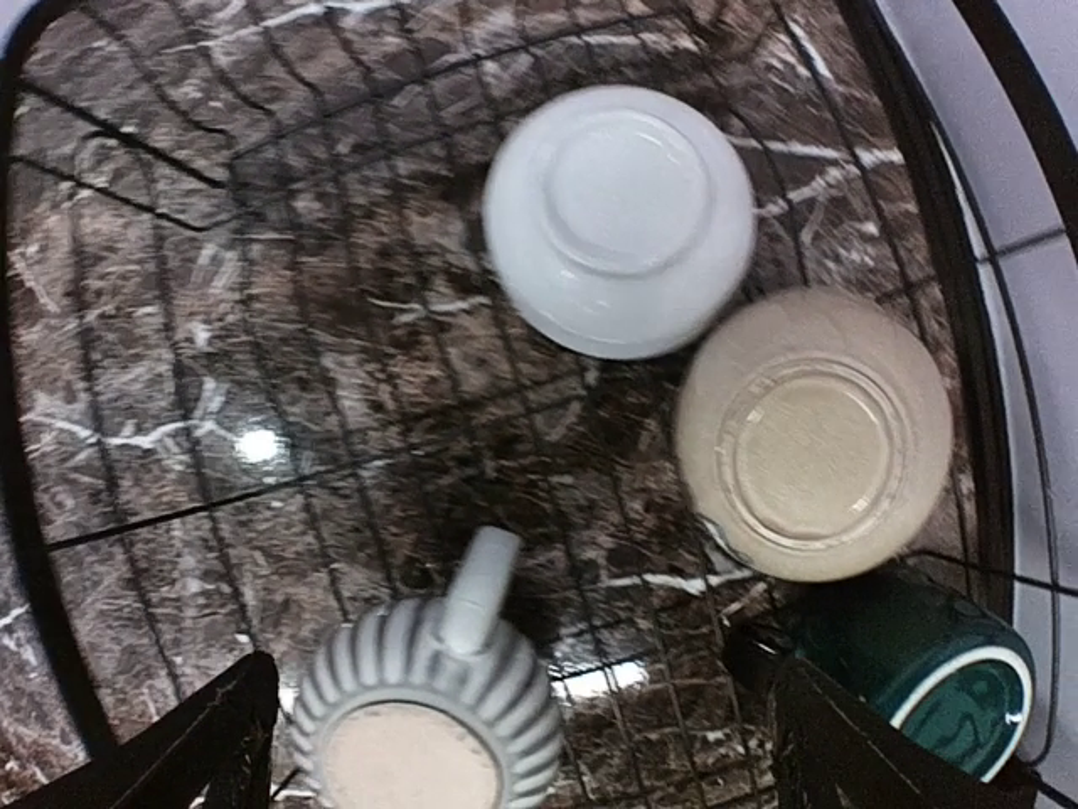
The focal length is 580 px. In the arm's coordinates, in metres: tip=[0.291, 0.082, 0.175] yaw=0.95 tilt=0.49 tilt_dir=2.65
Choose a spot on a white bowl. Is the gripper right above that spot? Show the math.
White bowl: at (619, 223)
Going straight down, the gripper lands at: (551, 536)
Error right in the picture ≈ 0.025 m
Error up in the picture ≈ 0.114 m
Picture right, in the arm's axes = (cos(yaw), sin(yaw)) = (cos(0.95), sin(0.95)) = (0.582, 0.813)
Picture up, in the arm's axes = (-sin(yaw), cos(yaw)) = (-0.813, 0.582)
Move = error right · picture right + error up · picture up = 0.025 · (0.582, 0.813) + 0.114 · (-0.813, 0.582) = (-0.078, 0.087) m
Goal = tip + move = (0.291, 0.082) + (-0.078, 0.087) = (0.213, 0.169) m
Length of the move = √((-0.078)² + 0.087²) = 0.117 m
Lined up (within 0.02 m)? 0.117 ≥ 0.02, so no
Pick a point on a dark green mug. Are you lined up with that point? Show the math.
Dark green mug: at (907, 644)
Going straight down, the gripper lands at: (551, 536)
Error right in the picture ≈ 0.121 m
Error up in the picture ≈ -0.025 m
Picture right, in the arm's axes = (cos(yaw), sin(yaw)) = (cos(0.95), sin(0.95)) = (0.582, 0.813)
Picture up, in the arm's axes = (-sin(yaw), cos(yaw)) = (-0.813, 0.582)
Move = error right · picture right + error up · picture up = 0.121 · (0.582, 0.813) + (-0.025) · (-0.813, 0.582) = (0.091, 0.084) m
Goal = tip + move = (0.291, 0.082) + (0.091, 0.084) = (0.382, 0.166) m
Length of the move = √(0.091² + 0.084²) = 0.124 m
Lined up (within 0.02 m)? 0.124 ≥ 0.02, so no
